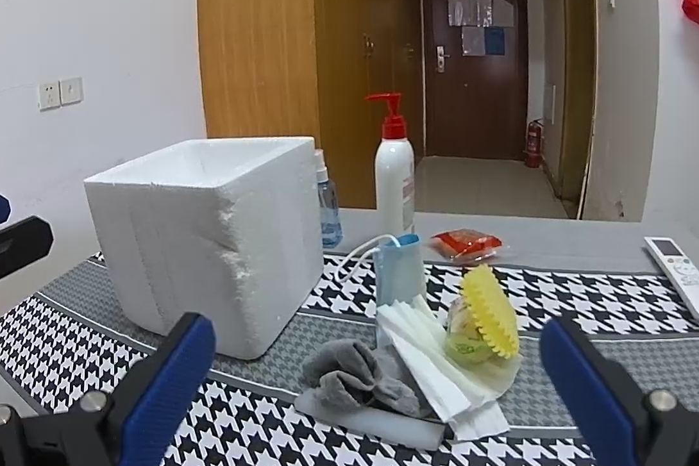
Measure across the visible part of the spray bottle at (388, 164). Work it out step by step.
Actual size ~ 4.5 cm
Edges: (374, 166), (413, 162)
Apparent size = sqrt((413 - 374)**2 + (166 - 162)**2) = 39 px
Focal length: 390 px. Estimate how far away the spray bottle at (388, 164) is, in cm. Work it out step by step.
Distance = focal length * actual size / apparent size = 390 * 4.5 / 39 = 45.0 cm
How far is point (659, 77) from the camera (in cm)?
101.9
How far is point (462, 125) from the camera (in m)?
3.83
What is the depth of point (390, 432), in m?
0.23
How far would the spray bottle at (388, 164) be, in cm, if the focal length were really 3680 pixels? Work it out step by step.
Distance = focal length * actual size / apparent size = 3680 * 4.5 / 39 = 424.6 cm
